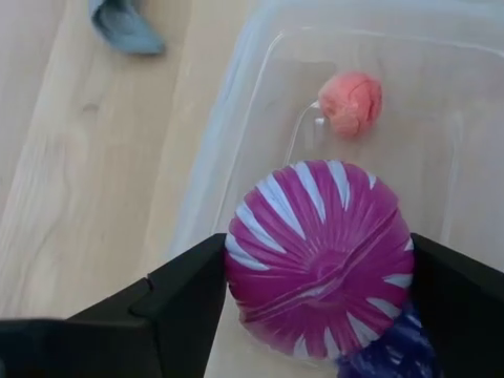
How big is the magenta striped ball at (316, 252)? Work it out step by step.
True size ≈ 5.1 cm
Endpoints: (288, 166), (350, 352)
Size in pixels = √((350 − 288)² + (352 − 166)²) = 196 px
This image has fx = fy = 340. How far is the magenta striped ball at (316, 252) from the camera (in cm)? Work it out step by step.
Depth = focal length × true size / size in pixels = 340 × 5.1 / 196 = 8.8 cm
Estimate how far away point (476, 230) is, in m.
0.15
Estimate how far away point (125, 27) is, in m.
0.20
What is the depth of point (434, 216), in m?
0.16
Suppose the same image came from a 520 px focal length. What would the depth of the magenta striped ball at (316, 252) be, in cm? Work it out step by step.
Depth = focal length × true size / size in pixels = 520 × 5.1 / 196 = 13.5 cm
